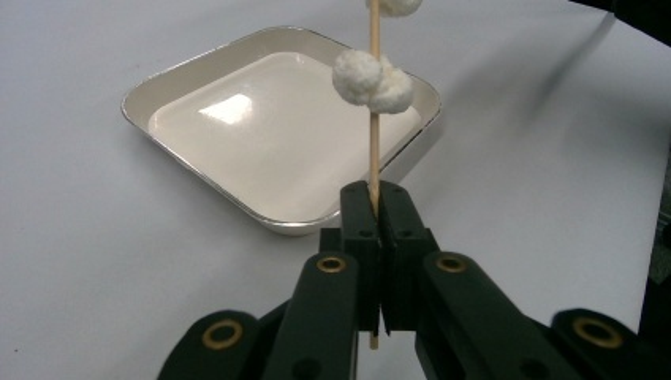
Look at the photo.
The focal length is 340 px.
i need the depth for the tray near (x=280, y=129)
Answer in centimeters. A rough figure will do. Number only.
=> 21
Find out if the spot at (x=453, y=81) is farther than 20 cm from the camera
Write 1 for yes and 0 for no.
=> 1
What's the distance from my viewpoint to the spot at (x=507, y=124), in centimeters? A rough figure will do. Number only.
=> 24
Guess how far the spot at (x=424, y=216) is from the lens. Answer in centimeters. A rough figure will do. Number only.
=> 18
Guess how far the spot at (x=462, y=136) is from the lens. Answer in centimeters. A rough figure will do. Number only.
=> 22
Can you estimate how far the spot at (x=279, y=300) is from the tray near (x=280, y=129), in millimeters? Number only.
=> 108
